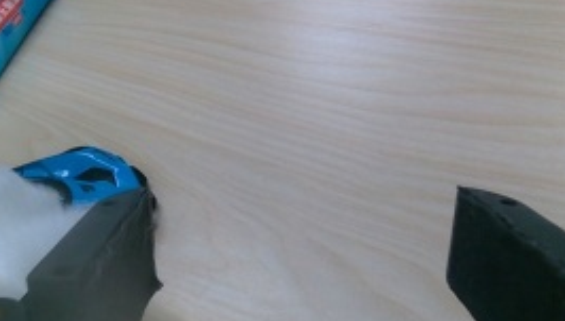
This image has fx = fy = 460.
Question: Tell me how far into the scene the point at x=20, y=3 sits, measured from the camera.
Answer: I'd say 372 mm.

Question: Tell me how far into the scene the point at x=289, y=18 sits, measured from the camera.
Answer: I'd say 311 mm.

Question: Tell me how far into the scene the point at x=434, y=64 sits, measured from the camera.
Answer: I'd say 250 mm.

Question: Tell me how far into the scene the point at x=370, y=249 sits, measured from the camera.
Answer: I'd say 180 mm.

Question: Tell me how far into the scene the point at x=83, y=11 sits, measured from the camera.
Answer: I'd say 385 mm.

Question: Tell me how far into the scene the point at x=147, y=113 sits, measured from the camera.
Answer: I'd say 271 mm.

